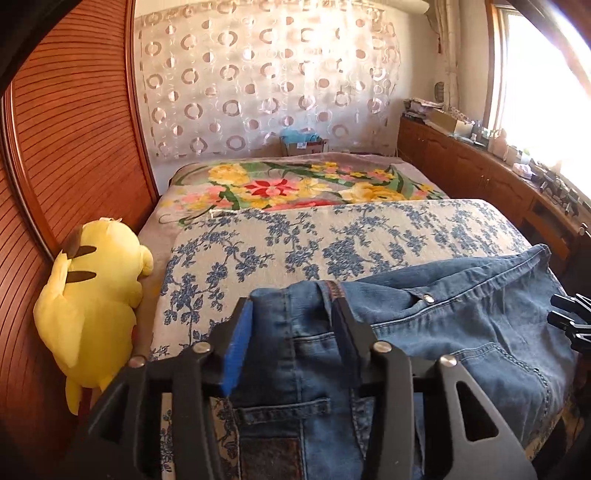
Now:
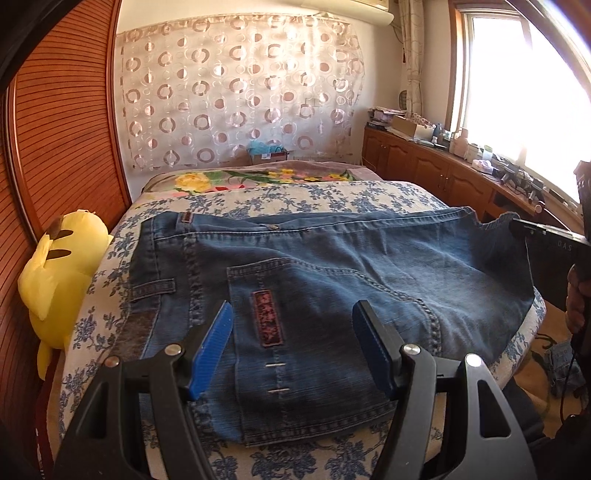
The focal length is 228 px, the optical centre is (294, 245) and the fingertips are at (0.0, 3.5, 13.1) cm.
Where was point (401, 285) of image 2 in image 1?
[520, 352]
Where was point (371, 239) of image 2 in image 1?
[496, 300]
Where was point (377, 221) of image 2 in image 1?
[499, 276]
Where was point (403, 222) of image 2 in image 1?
[513, 274]
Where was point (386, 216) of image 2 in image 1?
[503, 268]
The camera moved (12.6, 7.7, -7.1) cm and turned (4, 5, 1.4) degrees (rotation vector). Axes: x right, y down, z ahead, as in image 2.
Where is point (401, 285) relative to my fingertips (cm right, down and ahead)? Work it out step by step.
Match in image 1: (520, 352)
Lens distortion: too large to triangulate
Depth by eye ≈ 21.3 cm
Right of the camera ≈ 11.0 cm
Down from the camera ≈ 4.1 cm
Offset = (right, down, depth) − fingertips = (11.0, 4.1, 21.3) − (0.0, 3.5, 13.1) = (11.0, 0.6, 8.2) cm
Between the fingers? no
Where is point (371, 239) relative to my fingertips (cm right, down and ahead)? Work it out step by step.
Match in image 1: (496, 300)
Lens distortion: too large to triangulate
Depth by eye ≈ 26.5 cm
Right of the camera ≈ 9.4 cm
Down from the camera ≈ -0.7 cm
Offset = (right, down, depth) − fingertips = (9.4, -0.7, 26.5) − (0.0, 3.5, 13.1) = (9.4, -4.2, 13.4) cm
Between the fingers? no
